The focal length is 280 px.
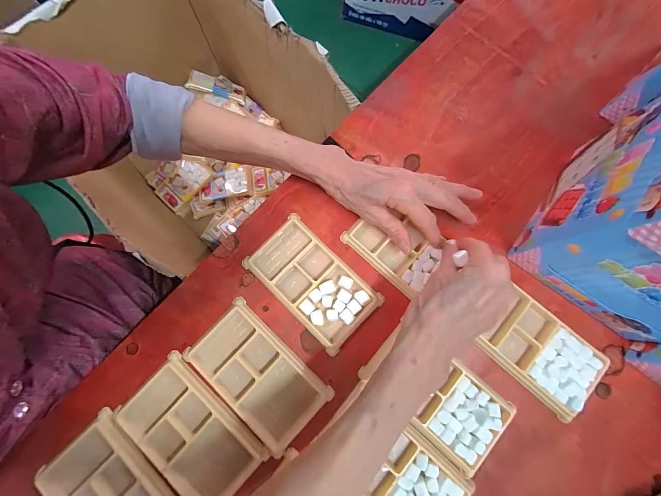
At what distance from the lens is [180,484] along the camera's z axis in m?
0.257

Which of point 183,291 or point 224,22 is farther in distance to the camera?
point 224,22

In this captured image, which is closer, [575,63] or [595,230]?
[595,230]

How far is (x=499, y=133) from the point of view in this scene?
344 millimetres

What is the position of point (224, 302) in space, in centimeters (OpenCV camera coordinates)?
(-11.3, 5.8, 29.8)

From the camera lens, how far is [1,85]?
0.608 ft

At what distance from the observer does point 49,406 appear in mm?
277

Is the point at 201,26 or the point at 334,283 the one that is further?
the point at 201,26

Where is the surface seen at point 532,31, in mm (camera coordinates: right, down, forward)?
(274, -294, 380)

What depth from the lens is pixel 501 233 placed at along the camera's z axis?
1.045 ft

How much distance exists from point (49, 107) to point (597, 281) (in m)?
0.465

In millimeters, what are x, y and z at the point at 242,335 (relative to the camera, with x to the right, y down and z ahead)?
(-92, 92, 294)

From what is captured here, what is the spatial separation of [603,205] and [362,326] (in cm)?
22.5

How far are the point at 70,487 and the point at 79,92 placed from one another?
0.343m

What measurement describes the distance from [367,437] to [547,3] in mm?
583

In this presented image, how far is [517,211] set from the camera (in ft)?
1.061

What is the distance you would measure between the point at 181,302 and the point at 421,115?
353 mm

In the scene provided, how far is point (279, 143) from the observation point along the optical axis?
0.287 m

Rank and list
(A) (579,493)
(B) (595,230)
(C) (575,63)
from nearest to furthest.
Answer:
(B) (595,230) < (A) (579,493) < (C) (575,63)

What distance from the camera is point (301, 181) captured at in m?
0.329

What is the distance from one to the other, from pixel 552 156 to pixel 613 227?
18.6 centimetres

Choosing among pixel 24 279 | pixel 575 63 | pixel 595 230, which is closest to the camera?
pixel 595 230

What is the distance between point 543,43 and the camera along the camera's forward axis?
14.72 inches
